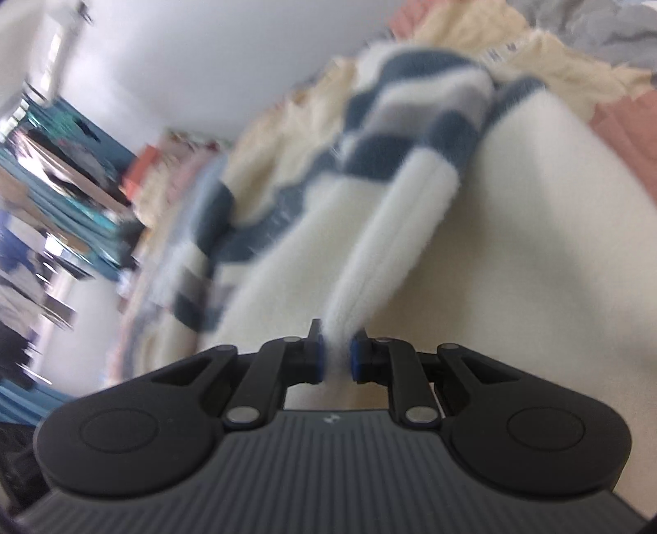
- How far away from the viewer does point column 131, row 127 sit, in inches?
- about 70.0 in
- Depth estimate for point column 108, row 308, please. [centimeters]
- about 194.5 cm
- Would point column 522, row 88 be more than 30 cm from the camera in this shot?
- no
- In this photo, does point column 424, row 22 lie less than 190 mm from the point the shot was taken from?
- no
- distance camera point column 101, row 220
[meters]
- about 1.454 m
